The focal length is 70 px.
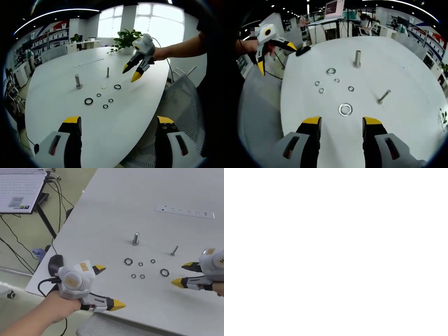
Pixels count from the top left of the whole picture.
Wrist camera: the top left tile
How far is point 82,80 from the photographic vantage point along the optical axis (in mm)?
367

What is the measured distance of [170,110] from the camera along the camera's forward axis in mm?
235

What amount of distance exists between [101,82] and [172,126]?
34.3 cm

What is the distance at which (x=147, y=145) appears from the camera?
0.466 feet

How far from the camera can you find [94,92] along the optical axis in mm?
304

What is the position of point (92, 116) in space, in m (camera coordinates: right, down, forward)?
(-0.076, 0.098, 0.217)

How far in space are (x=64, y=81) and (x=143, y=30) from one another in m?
2.899

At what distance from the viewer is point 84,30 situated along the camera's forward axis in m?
3.400

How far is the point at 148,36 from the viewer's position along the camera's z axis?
20.3 cm

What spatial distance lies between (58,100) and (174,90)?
54.8 cm

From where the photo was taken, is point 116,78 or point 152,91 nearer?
point 152,91

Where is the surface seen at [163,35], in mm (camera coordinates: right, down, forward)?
(1585, -1662, 1674)

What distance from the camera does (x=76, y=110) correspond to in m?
0.222

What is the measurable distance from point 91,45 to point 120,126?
3.209 meters

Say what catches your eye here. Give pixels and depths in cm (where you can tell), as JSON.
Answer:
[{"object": "table", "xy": [49, 101]}, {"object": "large bolt", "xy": [78, 81], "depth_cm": 29.4}]

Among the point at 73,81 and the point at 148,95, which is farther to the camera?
the point at 73,81

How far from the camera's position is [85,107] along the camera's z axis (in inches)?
9.41

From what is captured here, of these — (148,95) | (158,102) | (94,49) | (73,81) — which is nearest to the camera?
(158,102)
